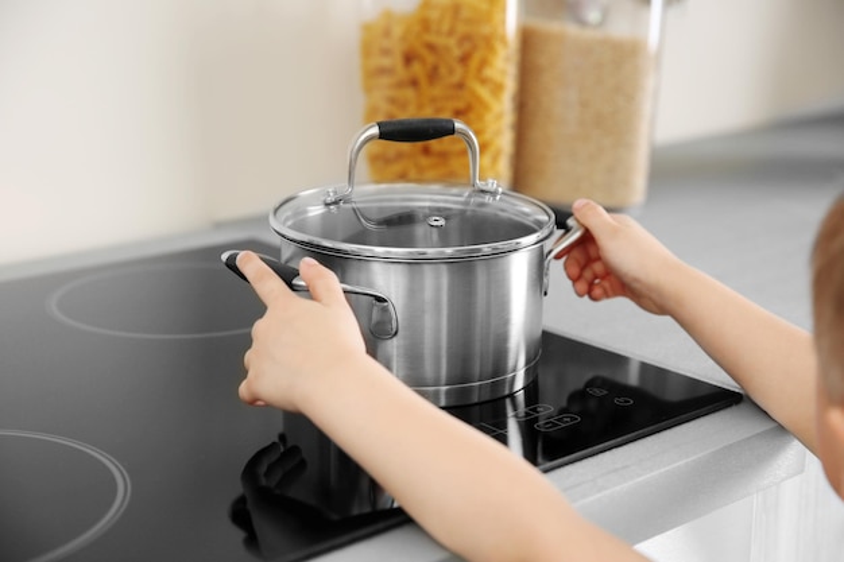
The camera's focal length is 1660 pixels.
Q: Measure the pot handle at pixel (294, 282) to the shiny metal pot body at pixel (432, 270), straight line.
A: 8.8 cm.
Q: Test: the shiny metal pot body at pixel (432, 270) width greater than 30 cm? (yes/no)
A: No.
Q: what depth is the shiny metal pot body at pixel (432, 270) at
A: 105.8 cm.
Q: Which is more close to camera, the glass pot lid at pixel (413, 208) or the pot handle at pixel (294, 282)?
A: The pot handle.
